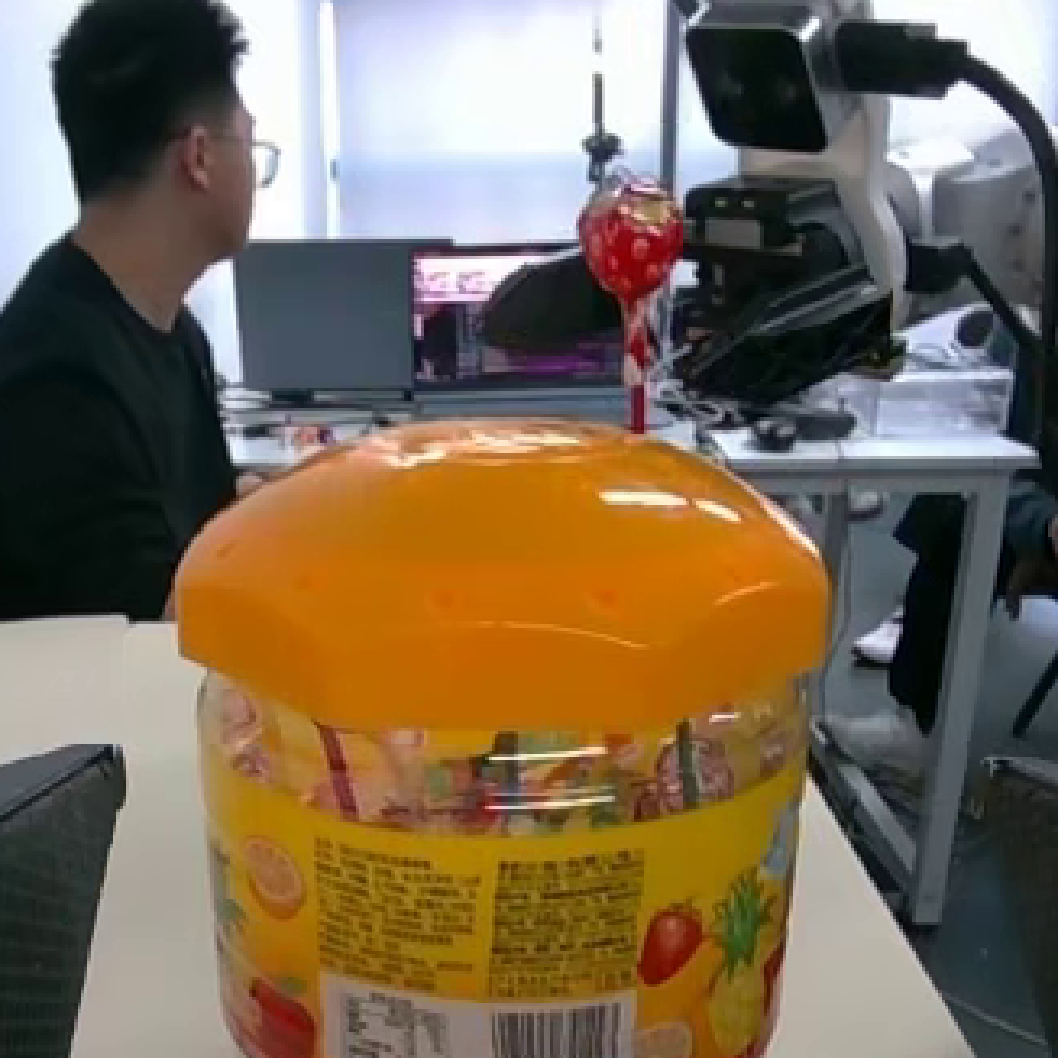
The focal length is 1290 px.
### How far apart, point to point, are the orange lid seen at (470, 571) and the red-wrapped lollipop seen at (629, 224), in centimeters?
15.1 centimeters

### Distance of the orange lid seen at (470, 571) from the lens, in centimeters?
22.3 centimeters

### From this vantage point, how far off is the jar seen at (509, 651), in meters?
0.221 meters

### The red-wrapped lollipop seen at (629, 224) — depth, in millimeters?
330 millimeters

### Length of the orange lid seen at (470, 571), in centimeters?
12.4 centimeters

